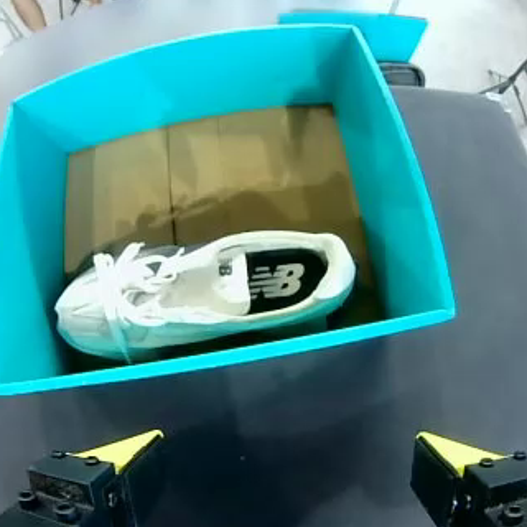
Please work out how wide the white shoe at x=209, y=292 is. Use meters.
I'd estimate 0.075 meters.
